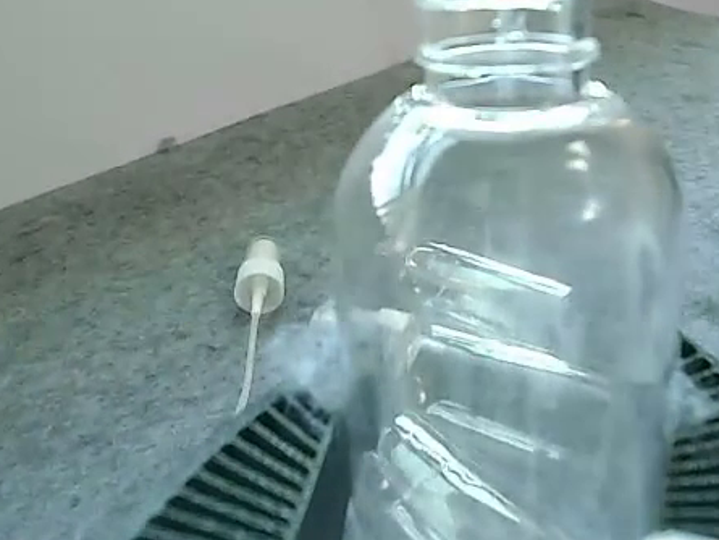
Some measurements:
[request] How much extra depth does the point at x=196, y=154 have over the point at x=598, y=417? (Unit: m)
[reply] The gap is 0.390 m.
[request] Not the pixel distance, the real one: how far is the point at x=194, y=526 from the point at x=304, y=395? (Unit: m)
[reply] Estimated: 0.029 m.
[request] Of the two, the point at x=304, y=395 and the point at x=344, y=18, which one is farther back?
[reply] The point at x=344, y=18.
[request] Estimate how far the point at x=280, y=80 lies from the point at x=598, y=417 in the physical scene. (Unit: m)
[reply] Around 0.469 m.
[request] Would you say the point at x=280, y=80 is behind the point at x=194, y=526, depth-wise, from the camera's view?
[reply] Yes
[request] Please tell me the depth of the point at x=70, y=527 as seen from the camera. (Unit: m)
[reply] 0.262 m, roughly.
